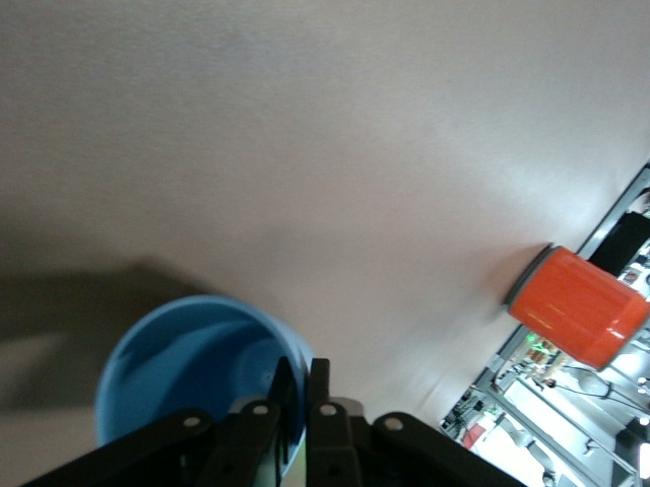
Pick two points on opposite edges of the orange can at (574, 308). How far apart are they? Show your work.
Actual size: about 16.9 cm
Opposite edges: (552, 342), (601, 270)
Apparent size = sqrt((601 - 552)^2 + (342 - 270)^2) = 87 px
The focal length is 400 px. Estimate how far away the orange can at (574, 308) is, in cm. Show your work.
Distance = focal length * actual size / apparent size = 400 * 16.9 / 87 = 77.7 cm
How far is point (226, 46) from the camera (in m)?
0.13
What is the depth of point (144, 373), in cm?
17.5
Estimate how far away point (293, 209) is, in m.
0.20
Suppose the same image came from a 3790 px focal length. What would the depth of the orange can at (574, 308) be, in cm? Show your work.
Distance = focal length * actual size / apparent size = 3790 * 16.9 / 87 = 736.2 cm
